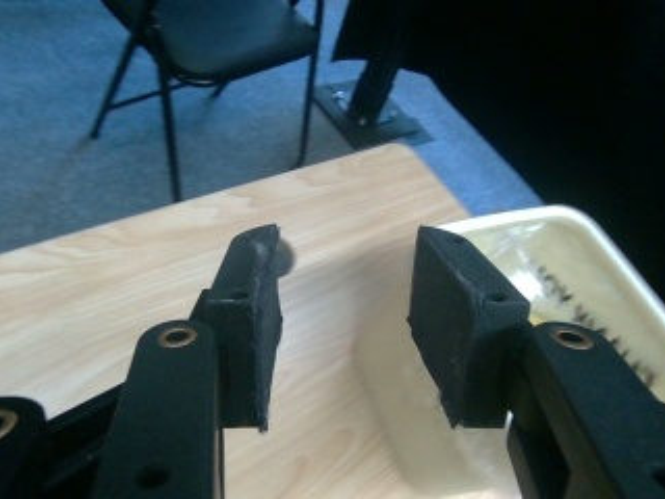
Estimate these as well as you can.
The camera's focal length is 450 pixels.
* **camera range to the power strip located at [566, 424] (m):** Not in the image
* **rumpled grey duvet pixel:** No rumpled grey duvet visible
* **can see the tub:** Yes
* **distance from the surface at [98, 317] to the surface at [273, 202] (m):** 0.195
